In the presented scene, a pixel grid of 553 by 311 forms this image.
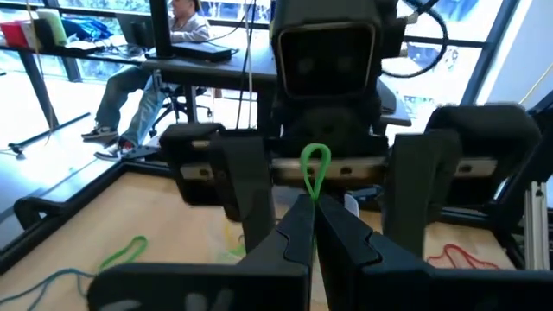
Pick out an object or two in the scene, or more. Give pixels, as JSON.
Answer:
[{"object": "thin green rubber band", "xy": [315, 168]}]

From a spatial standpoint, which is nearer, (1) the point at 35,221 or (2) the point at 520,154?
(2) the point at 520,154

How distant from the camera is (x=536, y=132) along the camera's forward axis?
12.4cm

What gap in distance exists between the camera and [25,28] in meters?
1.721

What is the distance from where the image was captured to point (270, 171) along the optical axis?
14.8 cm

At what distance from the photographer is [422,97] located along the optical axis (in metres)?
3.040

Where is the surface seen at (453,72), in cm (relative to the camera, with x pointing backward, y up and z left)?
(-284.9, 88.6, -179.0)

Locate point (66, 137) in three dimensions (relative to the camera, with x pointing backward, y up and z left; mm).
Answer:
(-2470, 183, 1900)

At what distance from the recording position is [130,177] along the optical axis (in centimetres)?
56.4

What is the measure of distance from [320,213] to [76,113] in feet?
11.532

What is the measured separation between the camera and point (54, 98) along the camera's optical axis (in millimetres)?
3162

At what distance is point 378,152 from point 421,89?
10.849ft

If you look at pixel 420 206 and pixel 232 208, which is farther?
pixel 232 208

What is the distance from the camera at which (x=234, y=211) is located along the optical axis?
15.9 cm

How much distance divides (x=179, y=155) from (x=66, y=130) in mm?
3103

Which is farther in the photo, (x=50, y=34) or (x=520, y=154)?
(x=50, y=34)

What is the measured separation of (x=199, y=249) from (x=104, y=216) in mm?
182

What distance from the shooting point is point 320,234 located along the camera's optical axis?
3.52 inches
